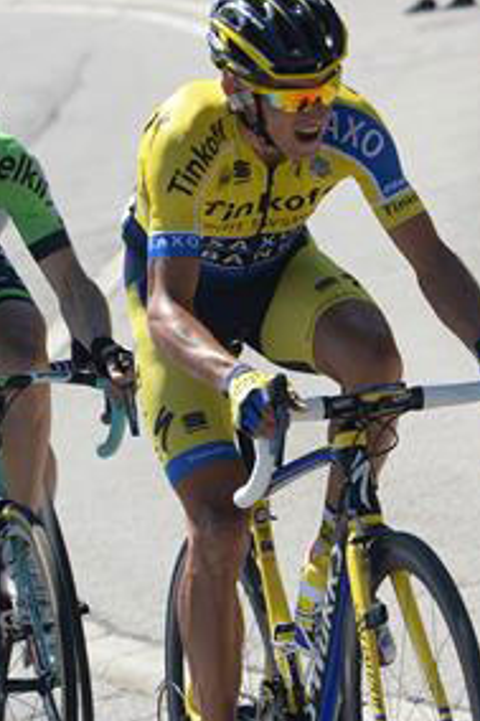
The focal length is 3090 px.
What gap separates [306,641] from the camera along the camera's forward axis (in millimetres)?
6644

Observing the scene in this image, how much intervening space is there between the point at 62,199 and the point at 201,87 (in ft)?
43.7

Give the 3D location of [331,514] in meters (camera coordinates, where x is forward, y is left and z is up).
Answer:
(6.48, -0.19, -0.32)

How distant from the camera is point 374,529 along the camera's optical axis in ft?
20.8

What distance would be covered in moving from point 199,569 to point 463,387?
0.88 meters

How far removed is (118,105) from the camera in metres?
24.0

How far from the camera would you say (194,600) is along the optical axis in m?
6.73

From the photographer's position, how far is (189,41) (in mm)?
27139

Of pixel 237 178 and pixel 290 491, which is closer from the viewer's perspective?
pixel 237 178

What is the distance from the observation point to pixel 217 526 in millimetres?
6640

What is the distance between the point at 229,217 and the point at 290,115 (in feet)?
1.34

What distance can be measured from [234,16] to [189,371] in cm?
75

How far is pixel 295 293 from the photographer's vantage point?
6947 mm

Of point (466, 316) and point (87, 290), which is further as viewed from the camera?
point (87, 290)

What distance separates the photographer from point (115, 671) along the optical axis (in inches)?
372

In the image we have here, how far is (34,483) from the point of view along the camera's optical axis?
7.95 metres

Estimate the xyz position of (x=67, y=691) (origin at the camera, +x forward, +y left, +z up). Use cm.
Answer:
(737, 41, -79)

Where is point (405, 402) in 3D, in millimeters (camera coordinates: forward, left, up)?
(6247, -334, -85)

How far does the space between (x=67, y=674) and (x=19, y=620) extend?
1.28ft

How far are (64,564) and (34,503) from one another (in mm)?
575

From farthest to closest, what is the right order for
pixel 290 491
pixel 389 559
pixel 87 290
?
pixel 290 491
pixel 87 290
pixel 389 559

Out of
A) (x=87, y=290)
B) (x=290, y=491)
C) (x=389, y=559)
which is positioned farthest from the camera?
(x=290, y=491)

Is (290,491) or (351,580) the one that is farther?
(290,491)
